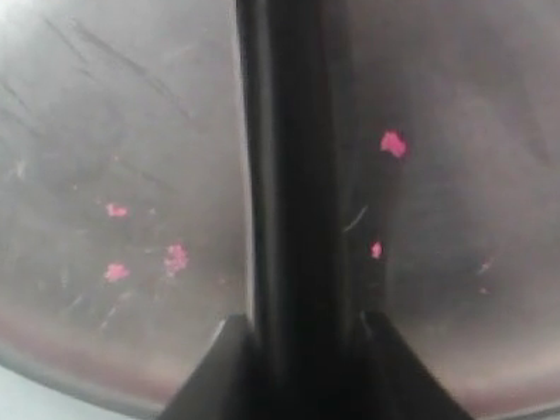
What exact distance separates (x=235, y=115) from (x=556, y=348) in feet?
0.232

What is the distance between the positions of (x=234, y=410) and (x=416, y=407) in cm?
2.3

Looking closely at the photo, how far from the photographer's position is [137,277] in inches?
5.22

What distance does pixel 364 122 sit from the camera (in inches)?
4.87

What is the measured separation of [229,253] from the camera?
0.425ft

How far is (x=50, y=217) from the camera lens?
0.133 metres

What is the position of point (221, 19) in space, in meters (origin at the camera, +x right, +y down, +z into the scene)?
(-0.010, -0.034, 0.124)

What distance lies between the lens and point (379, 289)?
12.7 cm

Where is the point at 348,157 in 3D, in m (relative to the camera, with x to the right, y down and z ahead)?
(0.012, -0.009, 0.125)

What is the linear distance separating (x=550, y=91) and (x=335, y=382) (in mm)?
64

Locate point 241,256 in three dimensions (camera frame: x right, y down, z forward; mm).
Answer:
(-7, 9, 129)

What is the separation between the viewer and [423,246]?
12.5 centimetres

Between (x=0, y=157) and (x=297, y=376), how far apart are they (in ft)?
0.234

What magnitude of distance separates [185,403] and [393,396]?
0.027 m

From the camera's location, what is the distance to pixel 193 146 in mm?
128

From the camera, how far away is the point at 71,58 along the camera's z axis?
0.422ft

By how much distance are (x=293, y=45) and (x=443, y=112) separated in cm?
2.9

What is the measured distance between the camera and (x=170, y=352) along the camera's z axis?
13.3 centimetres
